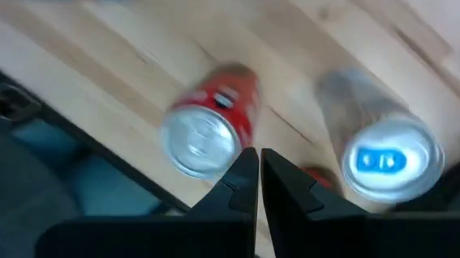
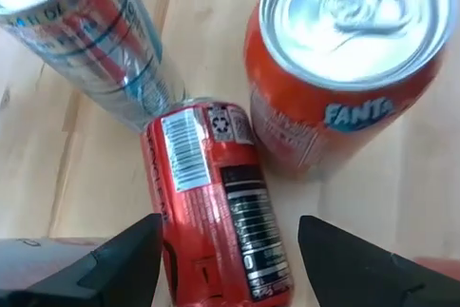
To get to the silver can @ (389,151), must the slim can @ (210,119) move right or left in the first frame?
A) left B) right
B)
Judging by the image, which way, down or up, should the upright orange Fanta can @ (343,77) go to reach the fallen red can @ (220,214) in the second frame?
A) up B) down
B)
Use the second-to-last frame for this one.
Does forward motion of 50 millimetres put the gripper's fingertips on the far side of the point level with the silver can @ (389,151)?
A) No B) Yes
B)
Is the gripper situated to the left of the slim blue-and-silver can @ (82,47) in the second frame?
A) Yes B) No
B)
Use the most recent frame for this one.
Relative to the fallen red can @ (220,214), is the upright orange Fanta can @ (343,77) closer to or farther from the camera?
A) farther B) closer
B)
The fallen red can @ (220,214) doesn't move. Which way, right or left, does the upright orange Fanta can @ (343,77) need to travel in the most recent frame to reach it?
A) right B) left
B)
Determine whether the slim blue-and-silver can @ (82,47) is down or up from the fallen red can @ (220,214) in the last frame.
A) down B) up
B)
